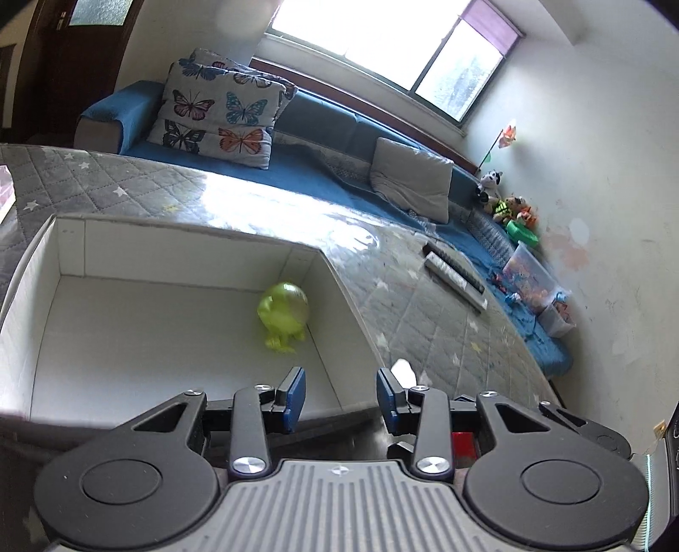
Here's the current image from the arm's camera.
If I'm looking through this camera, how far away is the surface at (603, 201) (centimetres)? 147.4 centimetres.
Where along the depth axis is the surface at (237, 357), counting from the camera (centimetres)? 26.7 centimetres.
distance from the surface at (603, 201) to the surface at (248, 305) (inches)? 88.7 inches.
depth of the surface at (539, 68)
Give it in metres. 1.810 metres.
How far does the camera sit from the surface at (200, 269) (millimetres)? 288 millimetres.
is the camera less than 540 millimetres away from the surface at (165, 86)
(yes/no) No.
